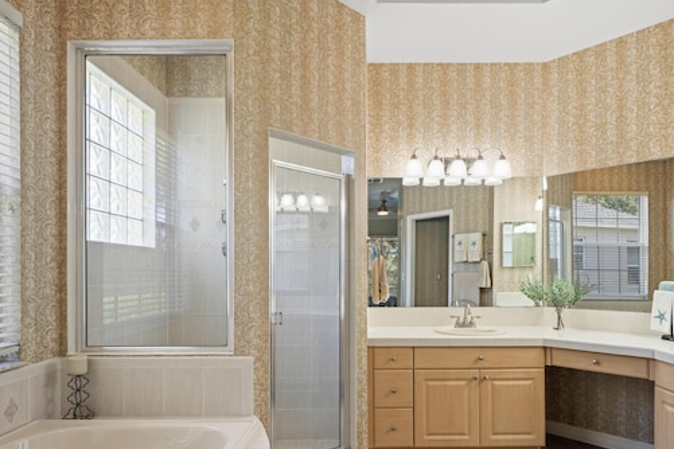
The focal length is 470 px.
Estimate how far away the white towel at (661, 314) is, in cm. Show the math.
Endpoints: (663, 290), (660, 333)
Physical size ≈ 26.7 cm
Size in pixels = √((663 − 660)² + (333 − 290)²) = 43 px
Depth = focal length × physical size ÷ size in pixels = 470 × 26.7 ÷ 43 = 291.8 cm
